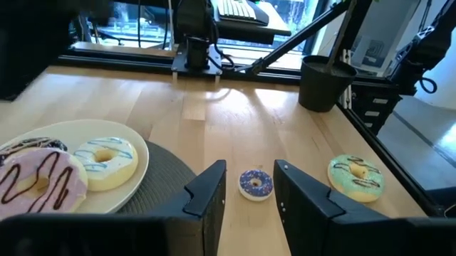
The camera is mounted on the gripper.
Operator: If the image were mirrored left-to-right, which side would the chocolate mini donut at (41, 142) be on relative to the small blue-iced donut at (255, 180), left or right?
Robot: Right.
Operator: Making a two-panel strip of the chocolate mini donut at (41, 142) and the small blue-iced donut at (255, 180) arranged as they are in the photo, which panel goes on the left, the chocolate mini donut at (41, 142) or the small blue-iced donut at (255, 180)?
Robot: The chocolate mini donut.
